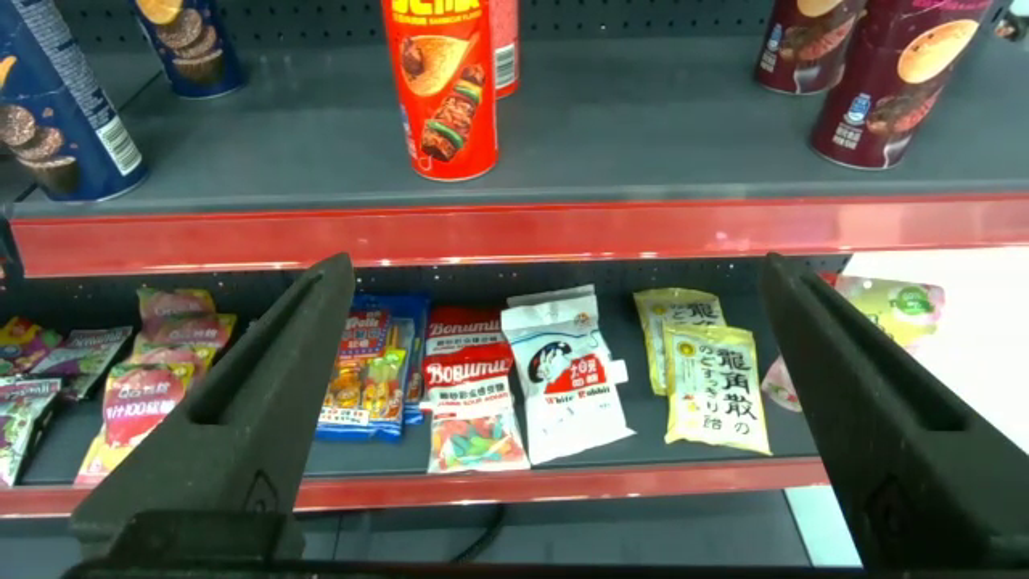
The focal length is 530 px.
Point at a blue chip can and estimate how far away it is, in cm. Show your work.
Location: (213, 79)
Endpoints: (160, 55), (223, 27)
Span in the image = sqrt((223 - 160)^2 + (55 - 27)^2) = 69 px
True span: about 5.9 cm
Distance from the camera = focal length * true span / span in the image = 530 * 5.9 / 69 = 45.3 cm
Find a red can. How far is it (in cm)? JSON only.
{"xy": [438, 29], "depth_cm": 30.7}
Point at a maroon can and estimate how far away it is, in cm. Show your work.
Location: (880, 102)
Endpoints: (847, 59), (931, 106)
Span in the image = sqrt((931 - 847)^2 + (106 - 59)^2) = 96 px
True span: about 6.7 cm
Distance from the camera = focal length * true span / span in the image = 530 * 6.7 / 96 = 37.0 cm
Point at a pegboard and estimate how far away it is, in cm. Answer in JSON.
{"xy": [344, 26], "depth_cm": 56.7}
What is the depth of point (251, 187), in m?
0.381
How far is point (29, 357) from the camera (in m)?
0.801
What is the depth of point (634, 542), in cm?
99.7
